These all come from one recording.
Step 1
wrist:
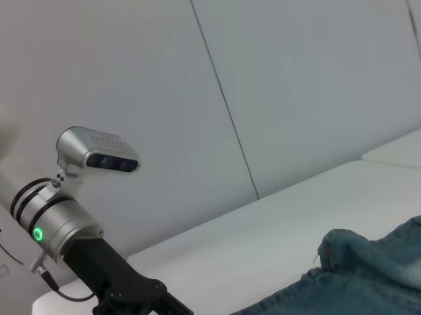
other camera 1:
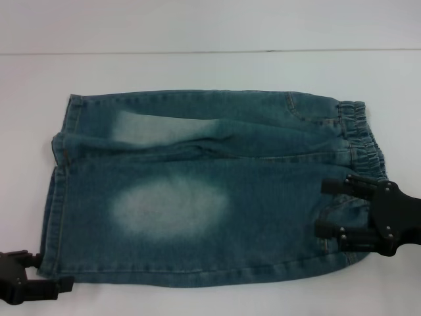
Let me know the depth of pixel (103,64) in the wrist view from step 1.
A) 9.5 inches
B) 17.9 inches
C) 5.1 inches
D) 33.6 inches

D) 33.6 inches

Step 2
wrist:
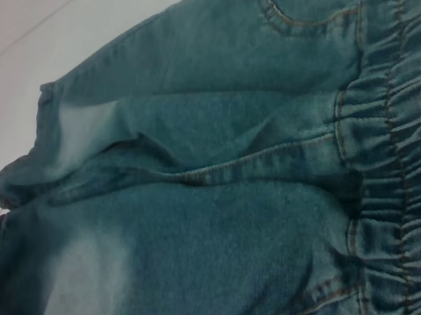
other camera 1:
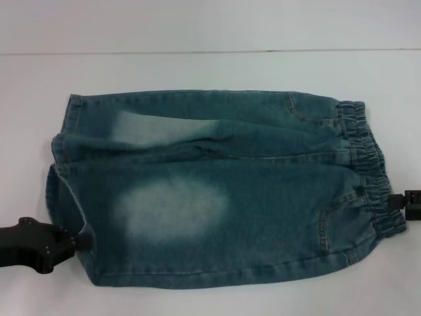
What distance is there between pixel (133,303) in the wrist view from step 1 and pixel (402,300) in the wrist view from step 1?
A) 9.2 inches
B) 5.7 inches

A) 9.2 inches

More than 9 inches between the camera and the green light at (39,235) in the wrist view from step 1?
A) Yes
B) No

A) Yes

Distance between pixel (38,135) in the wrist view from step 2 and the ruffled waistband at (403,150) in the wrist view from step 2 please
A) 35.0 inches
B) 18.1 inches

B) 18.1 inches

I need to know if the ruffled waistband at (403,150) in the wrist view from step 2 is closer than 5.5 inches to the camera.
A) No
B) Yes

A) No

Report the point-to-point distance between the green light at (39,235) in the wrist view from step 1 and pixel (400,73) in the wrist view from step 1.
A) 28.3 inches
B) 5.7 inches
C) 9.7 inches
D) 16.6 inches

A) 28.3 inches

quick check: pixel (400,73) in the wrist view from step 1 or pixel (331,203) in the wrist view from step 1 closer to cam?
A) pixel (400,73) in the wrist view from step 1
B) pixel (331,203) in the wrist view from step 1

B) pixel (331,203) in the wrist view from step 1

